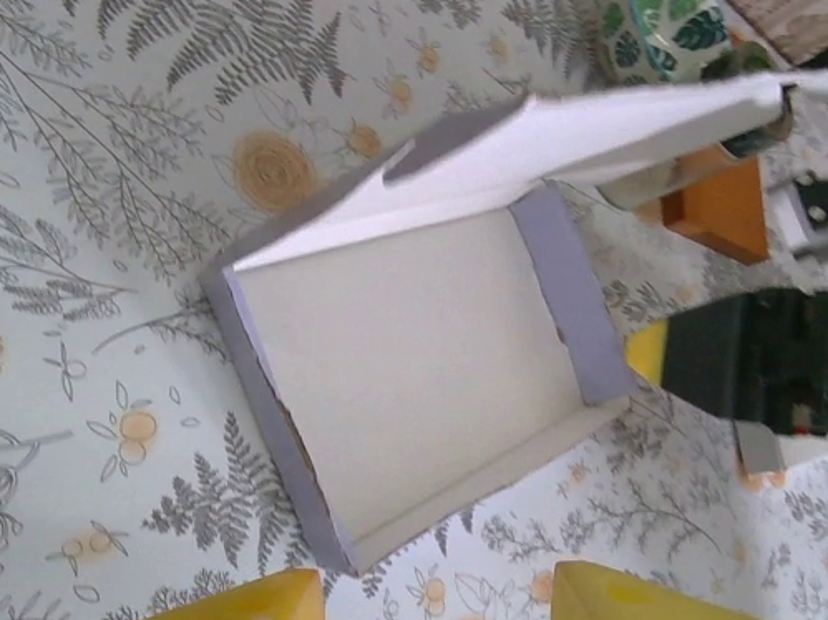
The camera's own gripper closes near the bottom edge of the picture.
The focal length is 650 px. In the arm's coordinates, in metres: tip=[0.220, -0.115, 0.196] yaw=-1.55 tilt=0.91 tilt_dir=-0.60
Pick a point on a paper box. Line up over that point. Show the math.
Paper box: pixel (423, 342)
Where the gripper would land: (140, 553)
Offset right in the picture: about 0.128 m
Offset up in the picture: about 0.100 m
Picture right, in the arm's axes = (cos(yaw), sin(yaw)) = (cos(-1.55), sin(-1.55)) = (0.021, -1.000)
Picture up, in the arm's axes = (-sin(yaw), cos(yaw)) = (1.000, 0.021)
Move = offset right * picture right + offset up * picture up = 0.128 * (0.021, -1.000) + 0.100 * (1.000, 0.021) = (0.103, -0.126) m
Target = tip + move = (0.220, -0.115) + (0.103, -0.126) = (0.323, -0.241) m
Length of the move = sqrt(0.103^2 + (-0.126)^2) = 0.163 m
Lined up before the move (within 0.02 m)? 0.163 >= 0.02, so no
